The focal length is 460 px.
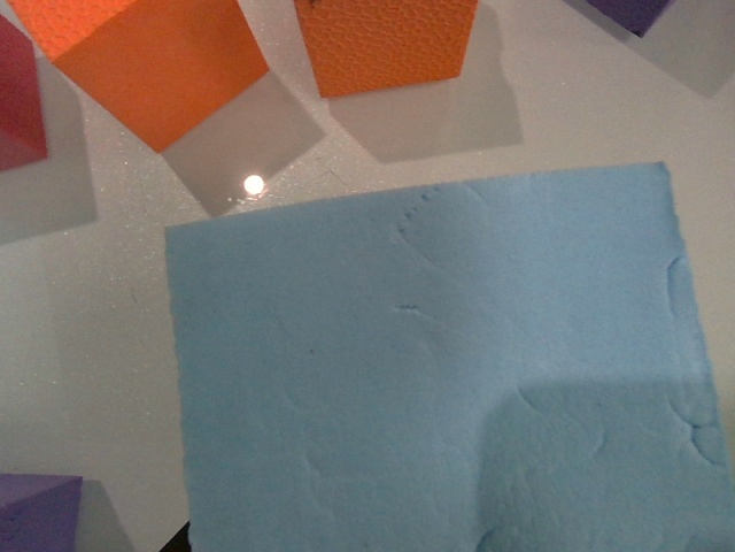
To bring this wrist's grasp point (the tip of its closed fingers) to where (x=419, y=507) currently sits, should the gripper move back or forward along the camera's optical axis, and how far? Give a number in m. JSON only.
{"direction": "back", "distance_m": 0.047}

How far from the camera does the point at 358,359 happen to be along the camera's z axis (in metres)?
0.057

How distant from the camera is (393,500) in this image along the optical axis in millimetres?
55

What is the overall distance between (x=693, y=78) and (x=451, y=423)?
0.209 metres

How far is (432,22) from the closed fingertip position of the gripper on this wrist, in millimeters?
123

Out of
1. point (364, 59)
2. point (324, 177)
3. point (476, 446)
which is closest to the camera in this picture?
point (476, 446)

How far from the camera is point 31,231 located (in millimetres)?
194

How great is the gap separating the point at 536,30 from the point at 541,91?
0.029m

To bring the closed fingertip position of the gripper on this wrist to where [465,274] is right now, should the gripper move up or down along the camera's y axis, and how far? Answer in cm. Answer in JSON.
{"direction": "up", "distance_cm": 2.2}

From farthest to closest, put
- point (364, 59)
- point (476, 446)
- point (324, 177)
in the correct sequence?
point (324, 177), point (364, 59), point (476, 446)

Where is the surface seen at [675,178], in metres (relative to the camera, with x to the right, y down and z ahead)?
(0.124, -0.042, 0.182)

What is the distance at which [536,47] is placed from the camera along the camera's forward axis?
0.194 m

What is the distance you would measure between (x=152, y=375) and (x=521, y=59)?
0.201 metres

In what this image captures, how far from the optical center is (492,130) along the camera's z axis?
0.189 m

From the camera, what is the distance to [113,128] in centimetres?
20.0

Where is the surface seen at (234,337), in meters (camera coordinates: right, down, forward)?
(-0.017, 0.007, 0.059)

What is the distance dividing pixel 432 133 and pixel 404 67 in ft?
0.093

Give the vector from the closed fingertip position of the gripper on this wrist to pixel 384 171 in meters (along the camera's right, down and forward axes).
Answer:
(-0.002, -0.067, 0.087)

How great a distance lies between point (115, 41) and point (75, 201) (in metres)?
0.084

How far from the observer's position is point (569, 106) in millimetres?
189

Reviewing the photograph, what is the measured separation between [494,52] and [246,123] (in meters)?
0.111

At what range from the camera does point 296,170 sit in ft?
0.628

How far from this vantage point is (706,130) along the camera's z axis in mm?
184

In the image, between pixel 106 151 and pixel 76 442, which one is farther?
pixel 106 151

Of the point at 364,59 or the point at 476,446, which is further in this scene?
the point at 364,59

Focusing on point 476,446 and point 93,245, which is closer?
point 476,446

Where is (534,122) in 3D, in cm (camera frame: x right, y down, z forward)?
(6.9, -6.6, 18.9)
